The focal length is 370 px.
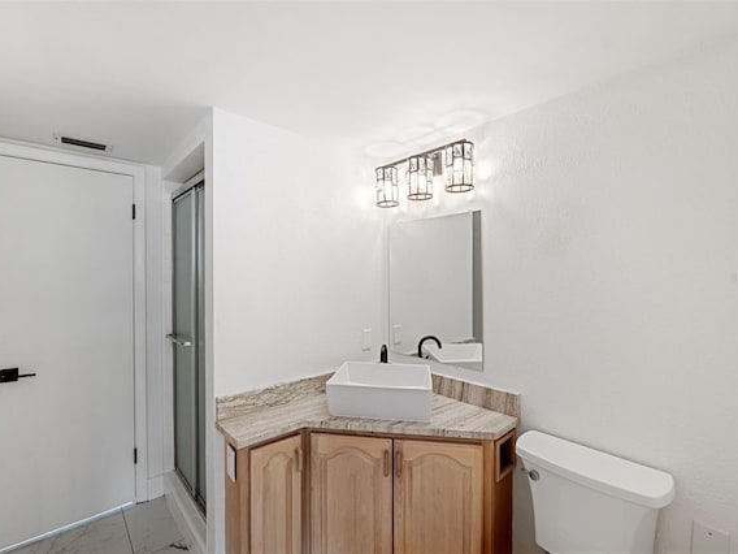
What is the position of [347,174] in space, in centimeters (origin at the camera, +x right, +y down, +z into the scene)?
(-13, -61, 224)

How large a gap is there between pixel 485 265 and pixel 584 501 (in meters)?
1.02

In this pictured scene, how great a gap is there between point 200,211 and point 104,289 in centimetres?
82

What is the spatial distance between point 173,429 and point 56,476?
64 centimetres

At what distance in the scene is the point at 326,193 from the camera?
7.01 ft

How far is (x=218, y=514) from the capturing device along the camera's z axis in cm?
171

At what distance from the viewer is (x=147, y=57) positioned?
50.7 inches

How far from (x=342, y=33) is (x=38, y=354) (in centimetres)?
236

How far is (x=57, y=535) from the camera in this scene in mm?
2132

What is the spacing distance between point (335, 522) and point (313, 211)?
152cm

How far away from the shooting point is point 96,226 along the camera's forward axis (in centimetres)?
228

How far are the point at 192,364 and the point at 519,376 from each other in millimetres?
1827

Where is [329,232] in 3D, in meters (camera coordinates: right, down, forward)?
(-0.23, -0.26, 2.15)

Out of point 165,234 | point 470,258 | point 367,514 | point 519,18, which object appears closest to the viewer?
point 519,18

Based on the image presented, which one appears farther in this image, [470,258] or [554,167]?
[470,258]

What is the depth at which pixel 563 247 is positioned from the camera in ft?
5.22

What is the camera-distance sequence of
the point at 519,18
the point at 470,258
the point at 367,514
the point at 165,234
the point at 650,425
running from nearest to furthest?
1. the point at 519,18
2. the point at 650,425
3. the point at 367,514
4. the point at 470,258
5. the point at 165,234

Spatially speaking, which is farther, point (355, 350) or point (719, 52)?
point (355, 350)

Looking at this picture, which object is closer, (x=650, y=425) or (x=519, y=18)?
(x=519, y=18)

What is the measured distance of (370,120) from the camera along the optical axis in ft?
5.99

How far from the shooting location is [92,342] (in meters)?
2.27

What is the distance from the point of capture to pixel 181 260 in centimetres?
243

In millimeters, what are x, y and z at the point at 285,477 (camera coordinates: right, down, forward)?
(-365, 870, 1612)
